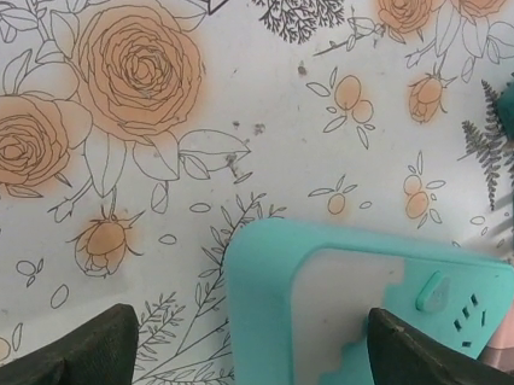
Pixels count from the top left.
Query: gap between jaw tips and the teal socket strip at pixel (348, 330)?
Result: Approx. 3.1 centimeters
